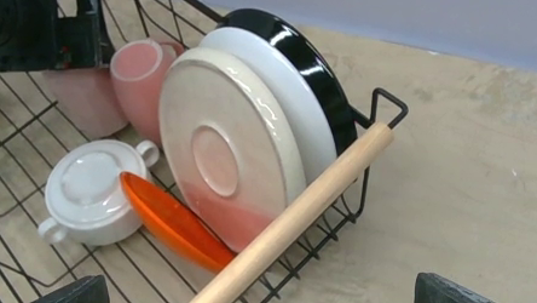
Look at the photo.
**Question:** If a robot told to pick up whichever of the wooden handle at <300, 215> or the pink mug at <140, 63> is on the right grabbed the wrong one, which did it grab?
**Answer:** The pink mug.

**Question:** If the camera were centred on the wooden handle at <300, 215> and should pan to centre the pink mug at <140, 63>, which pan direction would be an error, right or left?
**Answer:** Right.

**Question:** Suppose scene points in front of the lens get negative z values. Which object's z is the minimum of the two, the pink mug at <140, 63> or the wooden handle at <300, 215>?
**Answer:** The pink mug.

